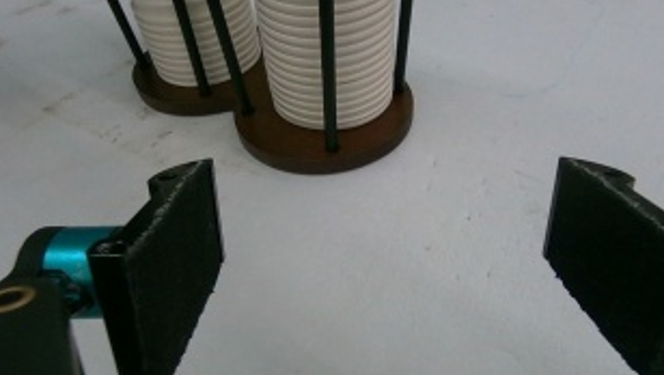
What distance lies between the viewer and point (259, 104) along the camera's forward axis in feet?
0.94

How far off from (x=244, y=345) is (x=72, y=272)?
0.12 meters

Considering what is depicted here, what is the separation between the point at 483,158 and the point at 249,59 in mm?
165

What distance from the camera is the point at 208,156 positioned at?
0.899 ft

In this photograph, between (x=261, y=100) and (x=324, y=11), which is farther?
(x=261, y=100)

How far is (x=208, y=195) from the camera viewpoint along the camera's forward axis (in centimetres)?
10.6

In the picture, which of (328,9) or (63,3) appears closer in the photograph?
(328,9)

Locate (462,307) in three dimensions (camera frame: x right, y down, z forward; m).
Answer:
(0.054, 0.049, 0.190)

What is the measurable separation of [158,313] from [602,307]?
0.08m

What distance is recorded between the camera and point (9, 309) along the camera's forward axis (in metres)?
0.07

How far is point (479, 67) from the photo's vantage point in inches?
12.53

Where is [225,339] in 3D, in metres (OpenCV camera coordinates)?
(-0.043, 0.062, 0.188)

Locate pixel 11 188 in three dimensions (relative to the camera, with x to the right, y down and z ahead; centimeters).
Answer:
(-18.0, 0.1, 26.8)

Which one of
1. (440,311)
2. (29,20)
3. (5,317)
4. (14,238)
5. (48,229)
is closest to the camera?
(5,317)

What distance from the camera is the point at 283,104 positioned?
0.869 ft

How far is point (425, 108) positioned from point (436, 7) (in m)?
0.14

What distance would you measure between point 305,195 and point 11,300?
180 millimetres

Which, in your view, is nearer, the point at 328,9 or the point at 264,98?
the point at 328,9

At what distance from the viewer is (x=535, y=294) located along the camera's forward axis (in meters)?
0.19

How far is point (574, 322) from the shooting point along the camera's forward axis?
0.18 m

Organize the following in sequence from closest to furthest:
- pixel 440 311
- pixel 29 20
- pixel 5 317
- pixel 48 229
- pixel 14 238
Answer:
pixel 5 317 → pixel 48 229 → pixel 440 311 → pixel 14 238 → pixel 29 20

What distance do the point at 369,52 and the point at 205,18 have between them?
108 mm

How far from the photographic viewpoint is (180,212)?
0.296 feet
